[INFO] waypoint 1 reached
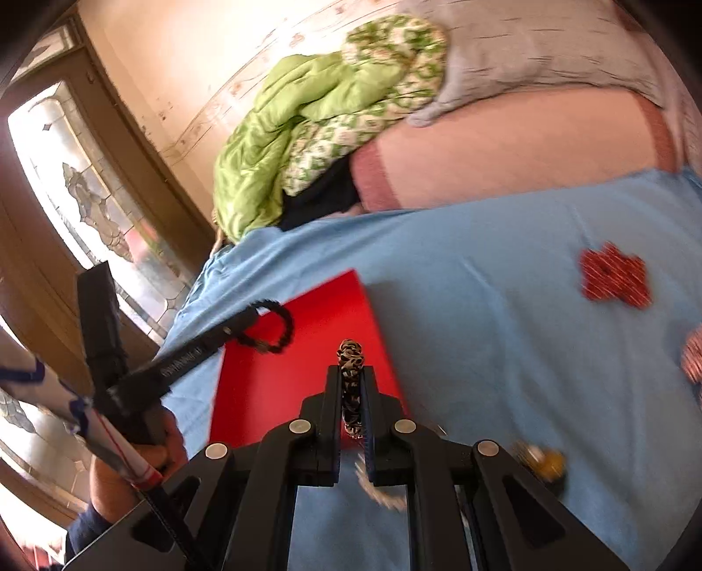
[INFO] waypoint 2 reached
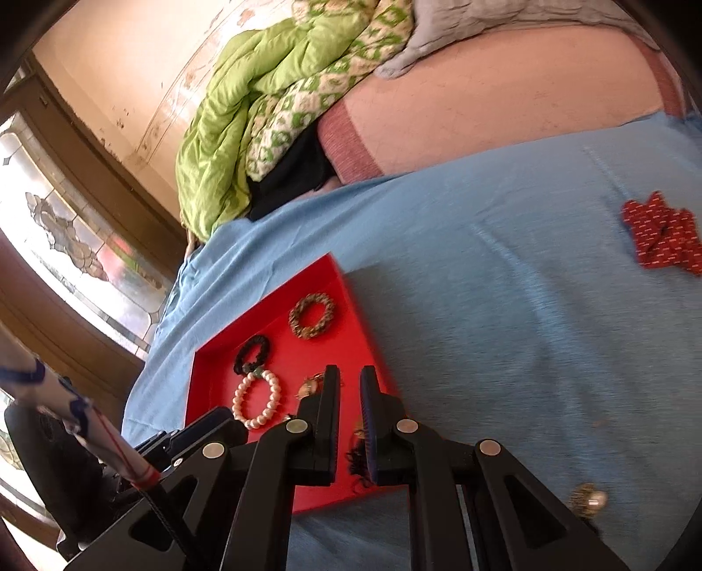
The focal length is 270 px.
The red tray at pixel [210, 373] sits thirteen inches from the camera.
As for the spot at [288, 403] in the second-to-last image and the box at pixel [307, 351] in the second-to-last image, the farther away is the box at pixel [307, 351] in the second-to-last image.
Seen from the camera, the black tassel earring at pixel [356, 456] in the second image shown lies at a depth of six inches.
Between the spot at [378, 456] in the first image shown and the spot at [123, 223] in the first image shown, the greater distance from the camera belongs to the spot at [123, 223] in the first image shown.
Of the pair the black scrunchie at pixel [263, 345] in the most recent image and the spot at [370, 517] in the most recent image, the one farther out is the black scrunchie at pixel [263, 345] in the most recent image.
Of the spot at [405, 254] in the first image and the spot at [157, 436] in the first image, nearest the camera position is the spot at [157, 436] in the first image.
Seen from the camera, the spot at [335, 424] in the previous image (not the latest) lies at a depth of three inches.
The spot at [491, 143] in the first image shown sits fifteen inches from the camera.
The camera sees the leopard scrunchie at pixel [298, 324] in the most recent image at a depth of eleven inches.
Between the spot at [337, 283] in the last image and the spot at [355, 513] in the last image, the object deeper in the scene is the spot at [337, 283] in the last image.
